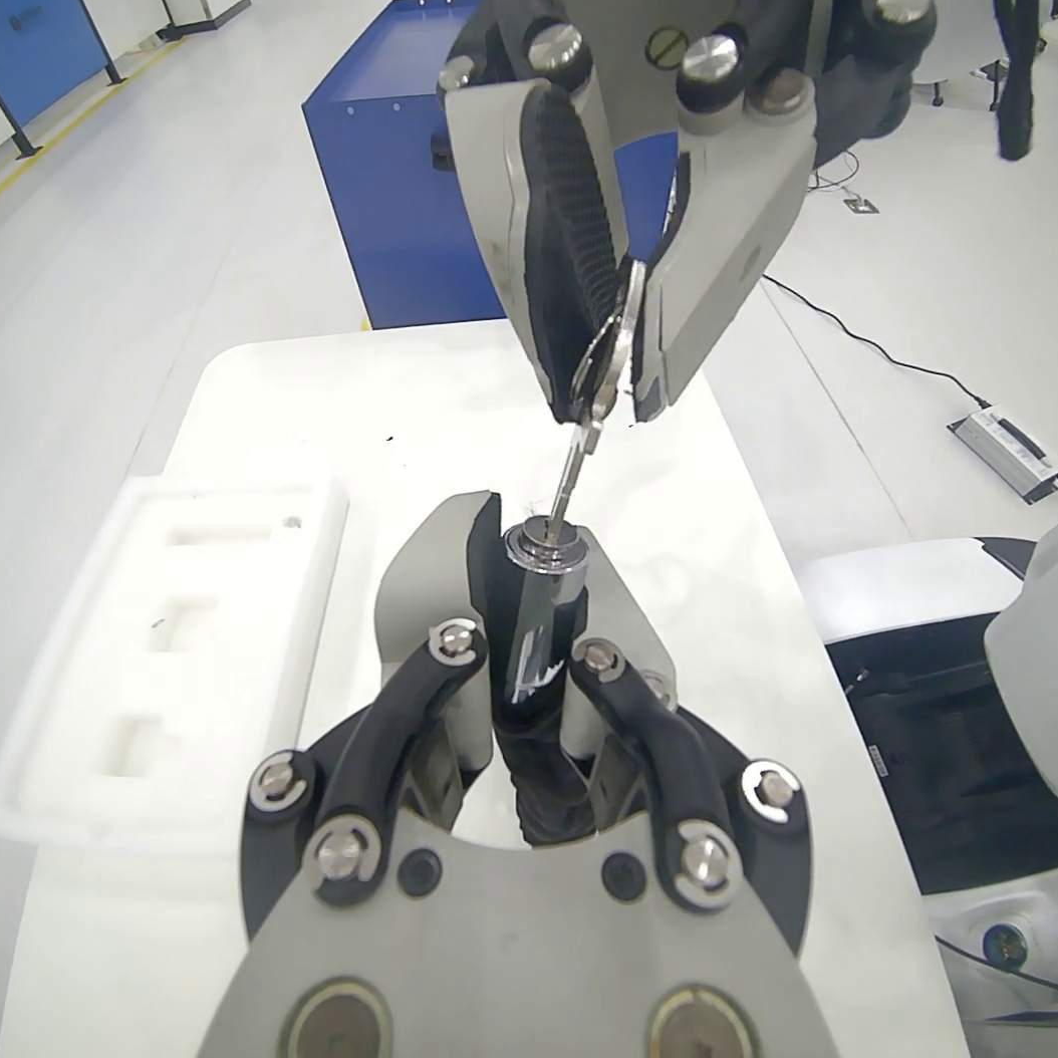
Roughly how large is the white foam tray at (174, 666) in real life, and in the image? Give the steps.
Actual size ≈ 28.6 cm
Edges: (109, 849), (246, 487)
Size in pixels = sqrt((246 - 109)^2 + (849 - 487)^2) = 387 px
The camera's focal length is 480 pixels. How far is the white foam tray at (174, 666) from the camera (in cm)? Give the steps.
Distance from the camera = focal length * actual size / size in pixels = 480 * 28.6 / 387 = 35.5 cm
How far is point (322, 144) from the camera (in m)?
0.504
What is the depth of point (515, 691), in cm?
10.5
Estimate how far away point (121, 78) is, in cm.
346.8
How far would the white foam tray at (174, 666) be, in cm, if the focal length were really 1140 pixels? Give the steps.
Distance from the camera = focal length * actual size / size in pixels = 1140 * 28.6 / 387 = 84.2 cm
